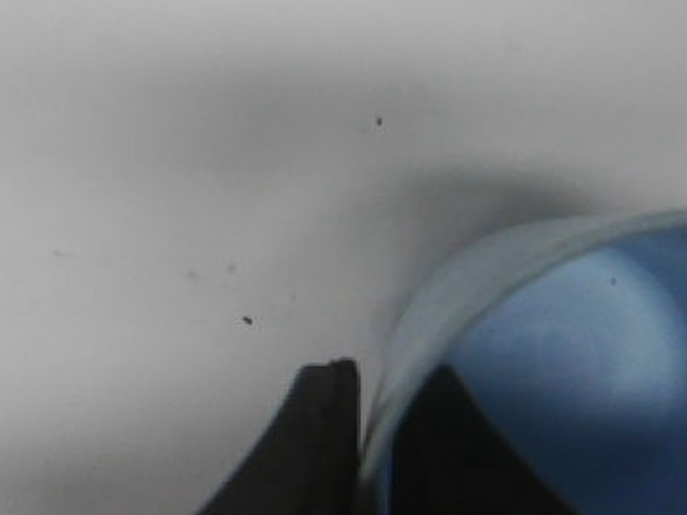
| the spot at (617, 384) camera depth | 7.0 in |
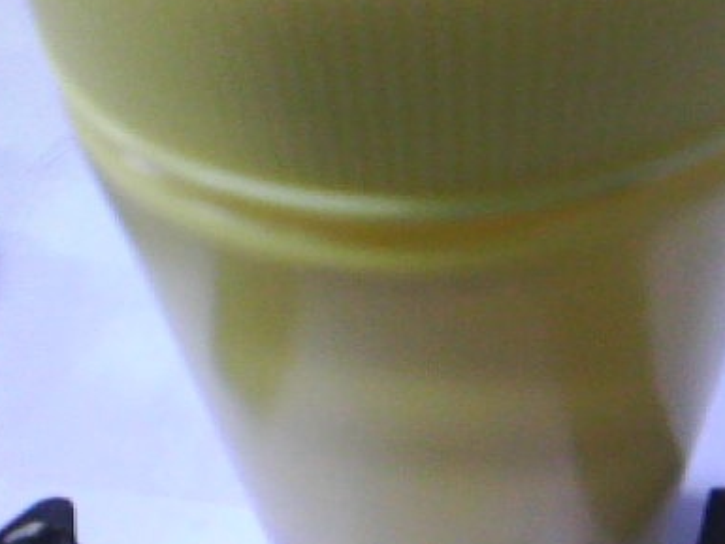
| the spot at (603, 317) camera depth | 3.3 in |
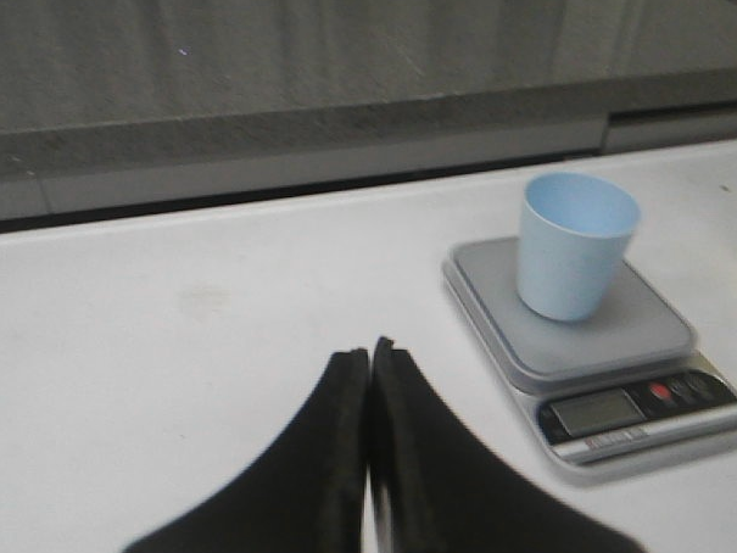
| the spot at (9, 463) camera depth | 14.5 in |
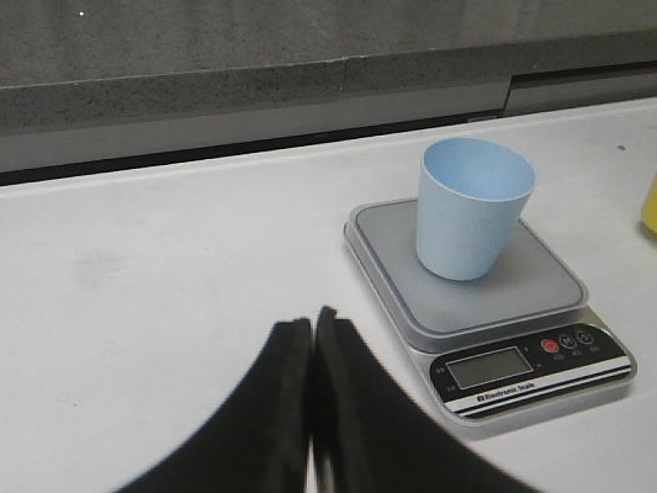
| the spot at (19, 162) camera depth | 21.4 in |
